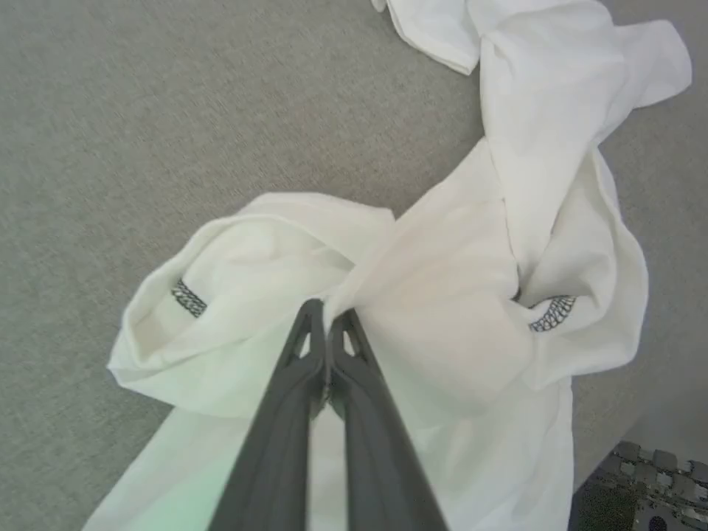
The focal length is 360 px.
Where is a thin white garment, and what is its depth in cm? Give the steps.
Location: (540, 323)
Edges: (193, 236), (640, 324)
Span in the image = sqrt((640 - 193)^2 + (324 - 236)^2) = 456 px
True span ≈ 18.4 cm
Depth = focal length * true span / span in the image = 360 * 18.4 / 456 = 14.5 cm
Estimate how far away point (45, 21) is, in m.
0.20
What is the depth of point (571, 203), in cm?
16.4
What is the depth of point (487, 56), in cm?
19.7
